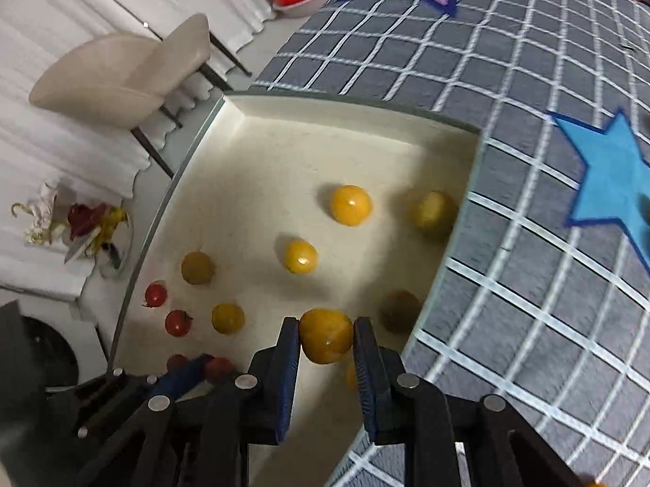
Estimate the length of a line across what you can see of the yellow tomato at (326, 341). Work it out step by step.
Actual span ~ 2.3 cm
Edge pixels: (326, 309), (326, 364)
Span in the image = 364 - 309 = 55 px
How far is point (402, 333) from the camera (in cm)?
14.6
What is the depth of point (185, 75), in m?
0.668
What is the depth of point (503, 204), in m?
0.146
